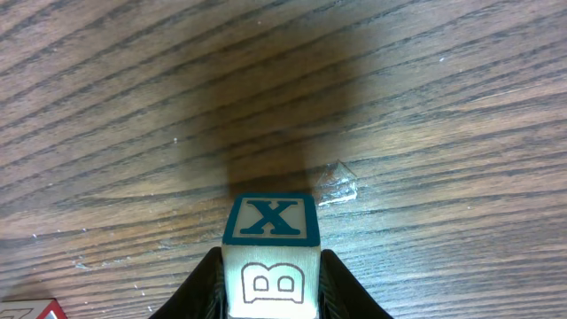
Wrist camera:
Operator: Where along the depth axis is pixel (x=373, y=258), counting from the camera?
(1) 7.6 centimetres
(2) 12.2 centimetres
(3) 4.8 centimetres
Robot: 2
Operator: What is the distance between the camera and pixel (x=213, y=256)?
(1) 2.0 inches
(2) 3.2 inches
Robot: 2
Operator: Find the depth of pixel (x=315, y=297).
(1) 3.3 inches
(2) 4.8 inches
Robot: 1
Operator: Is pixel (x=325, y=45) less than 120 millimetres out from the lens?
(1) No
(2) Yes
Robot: 2
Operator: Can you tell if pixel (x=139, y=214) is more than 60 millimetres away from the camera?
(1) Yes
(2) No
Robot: 1
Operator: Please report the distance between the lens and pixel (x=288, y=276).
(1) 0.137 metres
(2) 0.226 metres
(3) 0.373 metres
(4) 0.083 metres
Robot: 4
